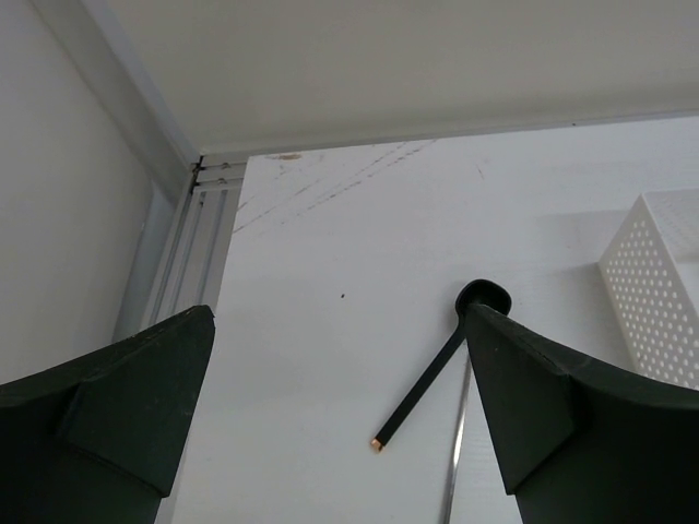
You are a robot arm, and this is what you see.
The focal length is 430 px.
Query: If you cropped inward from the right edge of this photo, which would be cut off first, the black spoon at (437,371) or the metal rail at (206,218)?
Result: the black spoon
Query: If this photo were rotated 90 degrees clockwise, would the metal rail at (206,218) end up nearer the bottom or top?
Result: top
